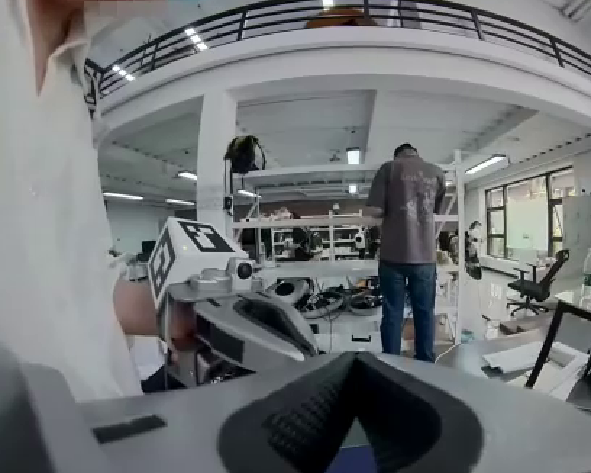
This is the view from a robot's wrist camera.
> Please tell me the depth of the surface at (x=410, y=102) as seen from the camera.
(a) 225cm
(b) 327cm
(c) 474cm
(a) 225cm
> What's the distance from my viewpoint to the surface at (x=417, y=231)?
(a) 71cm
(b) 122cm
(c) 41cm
(b) 122cm
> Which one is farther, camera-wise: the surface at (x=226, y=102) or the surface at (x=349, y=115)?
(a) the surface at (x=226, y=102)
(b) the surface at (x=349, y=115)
(b) the surface at (x=349, y=115)
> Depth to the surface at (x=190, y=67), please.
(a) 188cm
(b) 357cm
(a) 188cm
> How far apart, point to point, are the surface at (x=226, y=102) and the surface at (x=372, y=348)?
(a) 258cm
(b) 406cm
(a) 258cm
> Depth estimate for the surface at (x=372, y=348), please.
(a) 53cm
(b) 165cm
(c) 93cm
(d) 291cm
(b) 165cm
